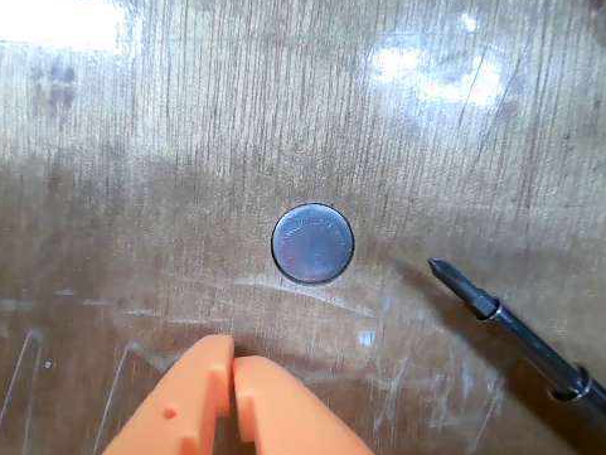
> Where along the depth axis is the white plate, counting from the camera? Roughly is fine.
I don't see a white plate.
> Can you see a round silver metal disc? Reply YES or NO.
YES
